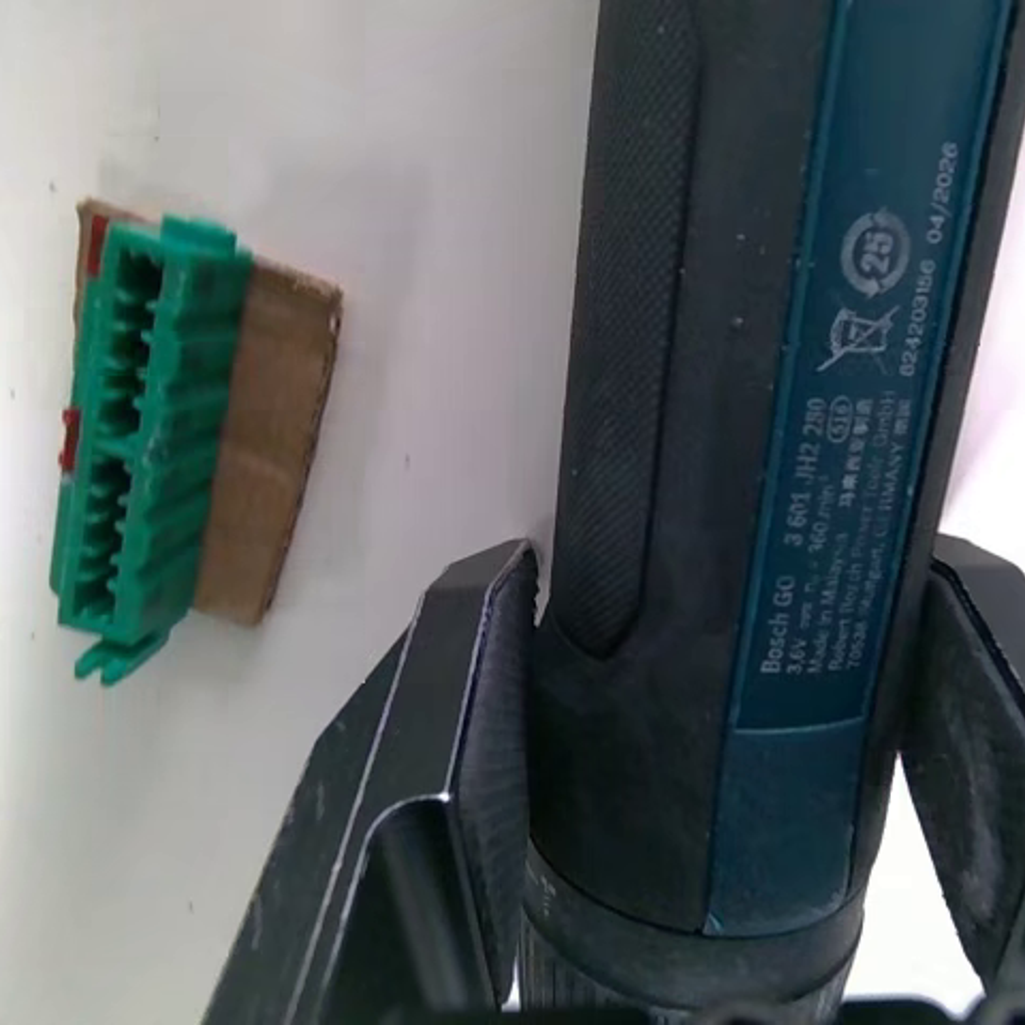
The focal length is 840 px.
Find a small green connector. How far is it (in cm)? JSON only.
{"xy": [161, 310], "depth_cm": 7.9}
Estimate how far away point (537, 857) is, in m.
0.08
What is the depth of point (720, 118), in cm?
6.2
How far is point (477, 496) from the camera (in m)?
0.10
